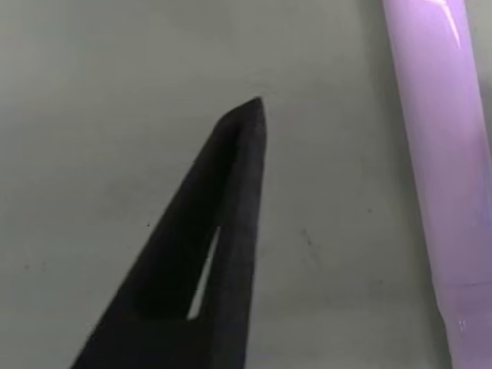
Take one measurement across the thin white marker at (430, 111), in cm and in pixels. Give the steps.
Physical size ≈ 1.6 cm
Edge pixels: (403, 116), (481, 103)
Apparent size = √((481 - 403)² + (116 - 103)²) = 79 px
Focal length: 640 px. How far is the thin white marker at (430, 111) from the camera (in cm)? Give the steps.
Distance from the camera = focal length · physical size / apparent size = 640 · 1.6 / 79 = 13.0 cm
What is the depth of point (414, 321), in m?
0.144
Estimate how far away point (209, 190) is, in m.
0.108
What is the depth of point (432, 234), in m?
0.133
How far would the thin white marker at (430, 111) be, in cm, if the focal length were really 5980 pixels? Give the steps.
Distance from the camera = focal length · physical size / apparent size = 5980 · 1.6 / 79 = 121.1 cm
